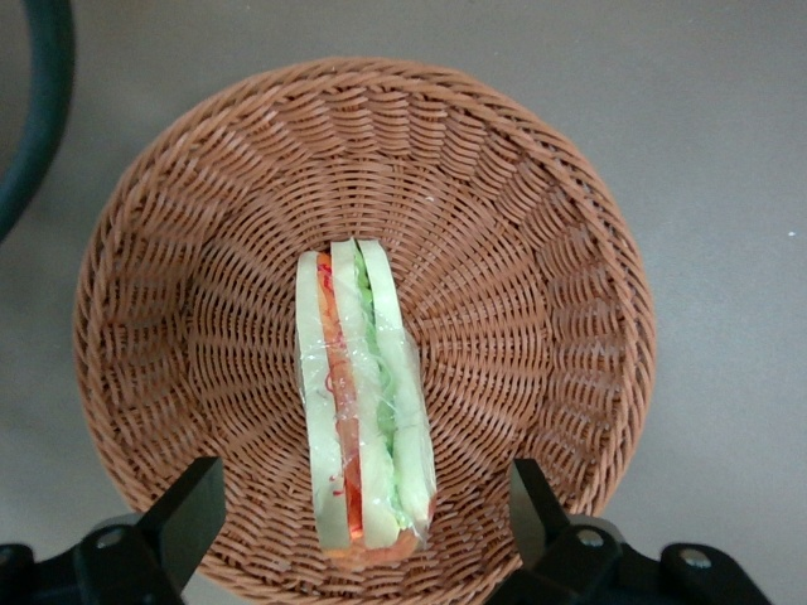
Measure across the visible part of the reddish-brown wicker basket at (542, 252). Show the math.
Actual size ≈ 28.9 cm
Edges: (75, 331), (655, 331)
Size in pixels = 655 - 75 = 580 px
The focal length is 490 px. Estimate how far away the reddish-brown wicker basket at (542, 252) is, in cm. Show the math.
Distance = focal length × actual size / size in pixels = 490 × 28.9 / 580 = 24.4 cm
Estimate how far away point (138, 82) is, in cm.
28.2
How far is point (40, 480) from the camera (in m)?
0.320
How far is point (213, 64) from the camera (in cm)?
27.9
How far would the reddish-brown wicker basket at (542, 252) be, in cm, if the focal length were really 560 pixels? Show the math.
Distance = focal length × actual size / size in pixels = 560 × 28.9 / 580 = 27.9 cm
